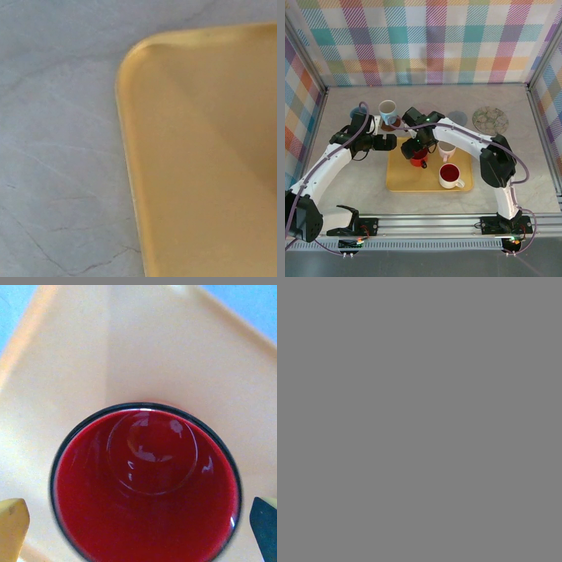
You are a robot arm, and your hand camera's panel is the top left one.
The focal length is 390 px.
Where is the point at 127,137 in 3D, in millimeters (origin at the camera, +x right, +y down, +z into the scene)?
(-6, -1, 229)

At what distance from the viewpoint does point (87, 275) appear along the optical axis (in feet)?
0.75

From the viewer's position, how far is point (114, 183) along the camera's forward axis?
0.23 meters

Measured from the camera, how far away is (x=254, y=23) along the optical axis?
0.24m

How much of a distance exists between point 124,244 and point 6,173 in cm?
7.9

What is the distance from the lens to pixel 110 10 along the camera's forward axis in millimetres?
242

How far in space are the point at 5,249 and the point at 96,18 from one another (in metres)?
0.14

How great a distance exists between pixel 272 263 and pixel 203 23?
0.16 meters

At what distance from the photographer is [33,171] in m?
0.23

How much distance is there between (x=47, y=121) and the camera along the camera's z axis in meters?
0.23

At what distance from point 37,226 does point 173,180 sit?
0.08 m

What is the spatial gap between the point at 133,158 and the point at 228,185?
62 mm

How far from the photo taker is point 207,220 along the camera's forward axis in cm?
23.7

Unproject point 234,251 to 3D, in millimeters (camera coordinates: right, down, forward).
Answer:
(59, 70, 237)

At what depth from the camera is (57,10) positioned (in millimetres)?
238

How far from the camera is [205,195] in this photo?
0.24 meters

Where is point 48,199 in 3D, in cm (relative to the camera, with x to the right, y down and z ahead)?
(-5.0, 3.5, 23.0)
